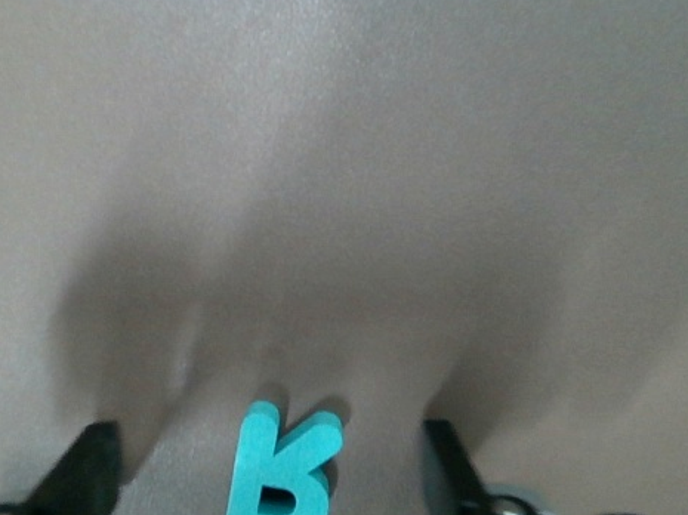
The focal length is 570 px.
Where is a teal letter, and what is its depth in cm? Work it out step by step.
Position in the image: (280, 497)
Opposite edges: (234, 466), (327, 482)
Size in the image = √((327 - 234)² + (482 - 466)²) = 94 px
Actual size ≈ 2.4 cm
Distance = focal length × actual size / size in the image = 570 × 2.4 / 94 = 14.6 cm
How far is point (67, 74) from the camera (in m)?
0.138
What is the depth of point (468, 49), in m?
0.136
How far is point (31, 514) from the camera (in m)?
0.112
